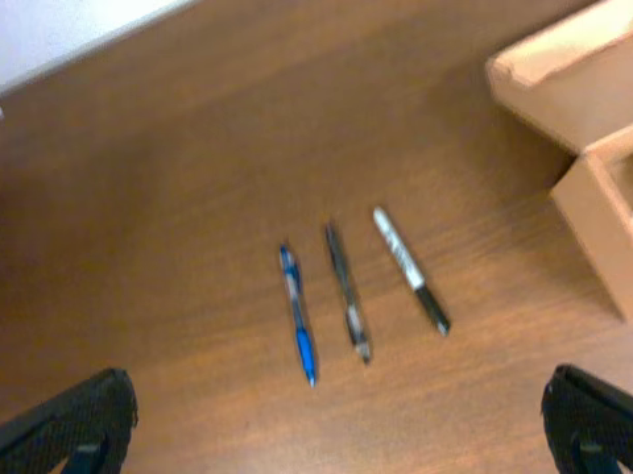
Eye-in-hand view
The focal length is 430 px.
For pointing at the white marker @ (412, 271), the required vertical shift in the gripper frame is down.
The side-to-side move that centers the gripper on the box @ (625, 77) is 8.9 in right.
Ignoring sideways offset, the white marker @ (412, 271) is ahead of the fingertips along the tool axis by 11.1 in.
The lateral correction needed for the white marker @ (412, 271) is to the right.
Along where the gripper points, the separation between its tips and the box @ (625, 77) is 11.5 in.
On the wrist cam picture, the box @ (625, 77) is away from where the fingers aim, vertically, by 1.5 in up.
